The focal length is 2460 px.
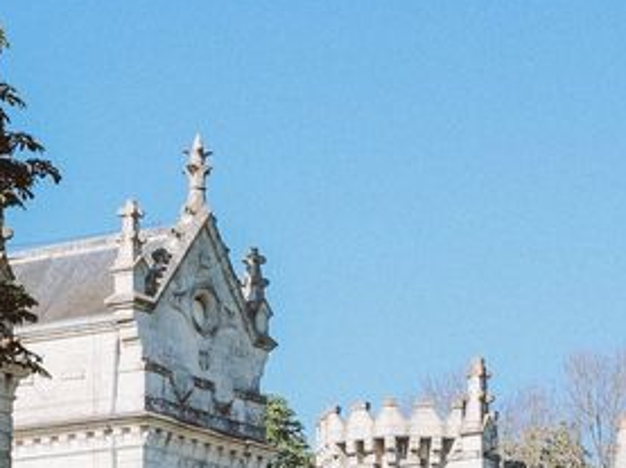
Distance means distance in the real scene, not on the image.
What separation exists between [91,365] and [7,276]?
21.5ft

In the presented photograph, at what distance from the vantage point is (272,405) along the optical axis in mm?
79580

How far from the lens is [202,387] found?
160 feet

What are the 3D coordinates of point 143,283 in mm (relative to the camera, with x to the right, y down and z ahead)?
(-3265, 958, 47376)

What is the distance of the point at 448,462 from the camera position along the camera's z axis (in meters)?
56.6

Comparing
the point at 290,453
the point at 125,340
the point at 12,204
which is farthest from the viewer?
the point at 290,453

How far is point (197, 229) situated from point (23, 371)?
755 cm

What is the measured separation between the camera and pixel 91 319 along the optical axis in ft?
157

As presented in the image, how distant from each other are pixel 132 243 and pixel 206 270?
2688 millimetres

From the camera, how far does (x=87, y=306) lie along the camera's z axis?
48369mm

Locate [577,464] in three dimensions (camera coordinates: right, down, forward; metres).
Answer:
(7.82, 6.82, 73.23)

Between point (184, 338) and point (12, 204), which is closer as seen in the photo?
point (12, 204)

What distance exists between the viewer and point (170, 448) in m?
47.7

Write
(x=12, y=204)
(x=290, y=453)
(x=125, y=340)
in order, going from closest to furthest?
(x=12, y=204)
(x=125, y=340)
(x=290, y=453)

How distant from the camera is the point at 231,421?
49.6m

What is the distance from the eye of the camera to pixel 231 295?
164ft

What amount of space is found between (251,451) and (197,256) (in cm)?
417

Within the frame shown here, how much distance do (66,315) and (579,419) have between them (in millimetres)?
29705

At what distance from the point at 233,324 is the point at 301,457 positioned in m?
29.3

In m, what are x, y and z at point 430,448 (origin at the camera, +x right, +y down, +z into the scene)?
(2.86, 5.23, 60.26)

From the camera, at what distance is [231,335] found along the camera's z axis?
50.0 metres

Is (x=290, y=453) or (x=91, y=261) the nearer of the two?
(x=91, y=261)

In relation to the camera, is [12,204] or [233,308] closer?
[12,204]
